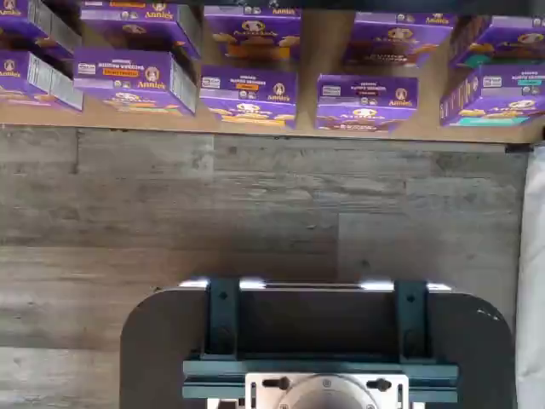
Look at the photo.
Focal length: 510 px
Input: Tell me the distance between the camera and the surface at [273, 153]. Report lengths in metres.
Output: 1.028 meters
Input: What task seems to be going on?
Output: possibly stocking or picking boxed snacks
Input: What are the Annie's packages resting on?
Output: a light brown shelf
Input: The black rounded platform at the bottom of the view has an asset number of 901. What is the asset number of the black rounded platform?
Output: 901
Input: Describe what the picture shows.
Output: A downward view shows rows of purple Annie's boxes on a light brown shelf above a grey wood-look floor, with a black rounded platform and a dark metal mount at the bottom.
